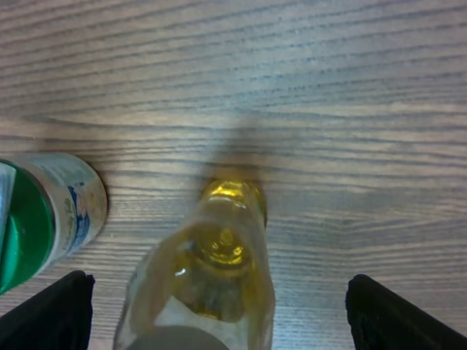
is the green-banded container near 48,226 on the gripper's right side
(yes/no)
no

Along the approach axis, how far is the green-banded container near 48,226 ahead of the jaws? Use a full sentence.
Projected onto the approach axis, the distance from the fingertips to the green-banded container near 48,226 comes to 5.3 centimeters.

